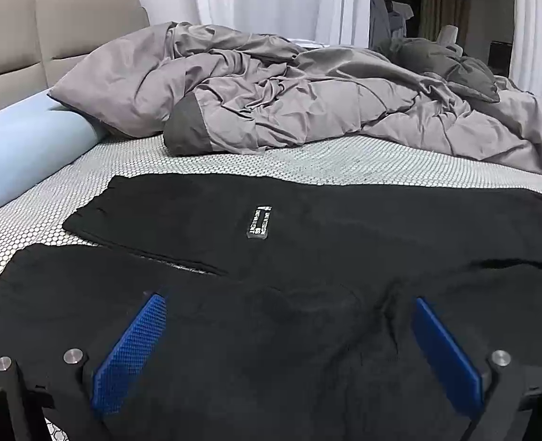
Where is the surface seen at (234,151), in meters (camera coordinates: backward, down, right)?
(-0.646, -0.155, -0.084)

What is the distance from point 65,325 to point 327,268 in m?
0.279

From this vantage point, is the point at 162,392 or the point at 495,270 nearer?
the point at 162,392

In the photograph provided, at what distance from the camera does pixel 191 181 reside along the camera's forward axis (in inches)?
18.42

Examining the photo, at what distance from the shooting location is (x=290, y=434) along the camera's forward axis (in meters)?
0.148

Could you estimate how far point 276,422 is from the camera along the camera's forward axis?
0.157m

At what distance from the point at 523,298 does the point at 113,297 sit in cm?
43.5

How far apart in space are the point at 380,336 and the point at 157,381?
0.586ft

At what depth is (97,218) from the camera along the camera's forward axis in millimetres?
378

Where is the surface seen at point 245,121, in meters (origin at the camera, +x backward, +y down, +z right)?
(-0.656, -0.233, -0.063)

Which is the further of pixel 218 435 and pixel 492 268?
pixel 492 268

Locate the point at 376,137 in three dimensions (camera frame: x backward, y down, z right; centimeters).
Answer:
(-72.2, -22.1, 28.2)

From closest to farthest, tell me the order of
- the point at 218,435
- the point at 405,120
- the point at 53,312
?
the point at 218,435
the point at 53,312
the point at 405,120

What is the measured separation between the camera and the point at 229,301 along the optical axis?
260mm

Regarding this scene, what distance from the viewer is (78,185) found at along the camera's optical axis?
1.635ft

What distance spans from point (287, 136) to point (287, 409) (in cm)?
60.4

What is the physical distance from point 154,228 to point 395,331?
310 mm

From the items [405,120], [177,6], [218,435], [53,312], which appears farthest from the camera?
[177,6]

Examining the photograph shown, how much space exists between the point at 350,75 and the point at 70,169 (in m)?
0.811

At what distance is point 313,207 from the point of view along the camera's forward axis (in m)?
0.409

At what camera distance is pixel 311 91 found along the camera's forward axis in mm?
726

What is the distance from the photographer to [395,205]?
407mm

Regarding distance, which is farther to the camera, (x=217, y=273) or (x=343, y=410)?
(x=217, y=273)
